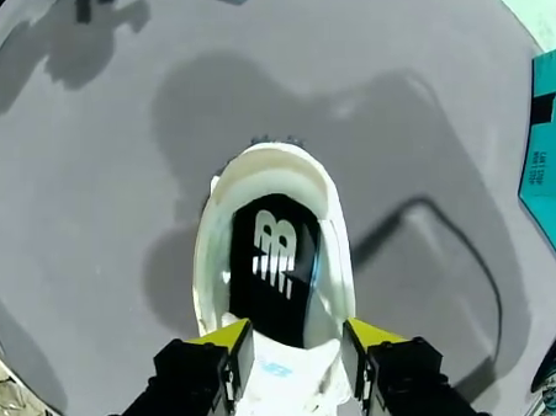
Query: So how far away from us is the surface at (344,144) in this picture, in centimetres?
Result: Roughly 21.5 centimetres
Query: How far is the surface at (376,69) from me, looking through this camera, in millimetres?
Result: Roughly 215 millimetres
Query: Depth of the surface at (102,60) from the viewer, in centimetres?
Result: Roughly 19.4 centimetres
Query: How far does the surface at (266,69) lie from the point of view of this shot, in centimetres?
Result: Roughly 20.8 centimetres
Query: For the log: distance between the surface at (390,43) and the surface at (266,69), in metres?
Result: Roughly 0.134 metres
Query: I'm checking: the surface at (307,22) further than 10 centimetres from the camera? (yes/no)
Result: Yes
